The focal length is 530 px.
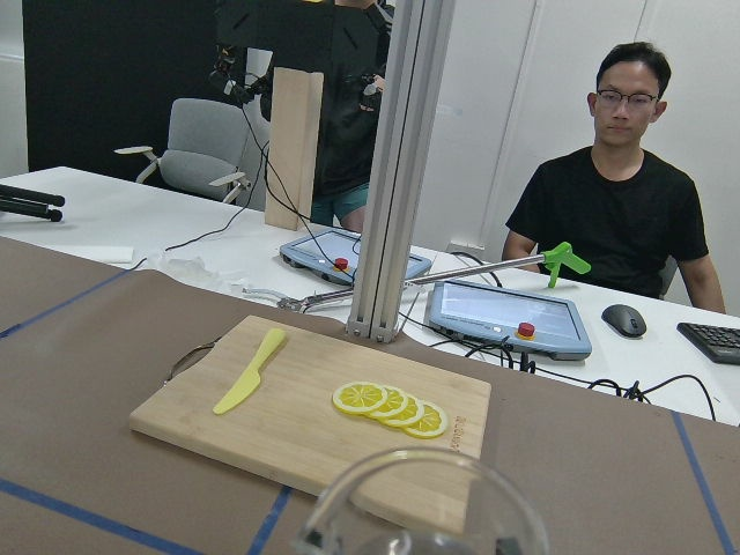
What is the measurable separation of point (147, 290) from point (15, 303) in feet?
0.53

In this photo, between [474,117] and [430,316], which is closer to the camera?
[430,316]

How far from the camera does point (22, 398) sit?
540 mm

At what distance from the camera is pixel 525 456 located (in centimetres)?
56.7

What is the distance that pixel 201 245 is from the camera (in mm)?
1233

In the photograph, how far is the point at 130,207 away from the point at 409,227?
1012mm

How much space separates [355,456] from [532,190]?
134.3cm

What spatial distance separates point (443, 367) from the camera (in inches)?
27.45

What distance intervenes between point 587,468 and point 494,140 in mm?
2108

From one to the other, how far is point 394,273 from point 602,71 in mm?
1157

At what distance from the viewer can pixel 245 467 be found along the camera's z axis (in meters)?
0.49

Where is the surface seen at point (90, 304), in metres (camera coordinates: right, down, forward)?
(-0.380, 0.039, 0.724)

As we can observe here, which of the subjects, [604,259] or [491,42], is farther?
[491,42]

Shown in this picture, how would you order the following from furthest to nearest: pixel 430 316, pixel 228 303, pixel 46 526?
pixel 430 316 > pixel 228 303 > pixel 46 526

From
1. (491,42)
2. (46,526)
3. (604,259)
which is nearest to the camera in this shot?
(46,526)

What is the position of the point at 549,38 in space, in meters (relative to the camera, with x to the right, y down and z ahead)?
(0.756, -1.006, 2.266)

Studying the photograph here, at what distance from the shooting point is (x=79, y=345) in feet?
2.08

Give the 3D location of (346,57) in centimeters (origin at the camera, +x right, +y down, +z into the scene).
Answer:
(-5.7, -49.9, 122.0)

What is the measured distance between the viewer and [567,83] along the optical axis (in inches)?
91.04

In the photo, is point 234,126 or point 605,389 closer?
point 605,389

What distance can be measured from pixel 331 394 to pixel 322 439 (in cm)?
7.3

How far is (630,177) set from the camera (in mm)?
1531

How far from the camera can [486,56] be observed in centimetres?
235.2
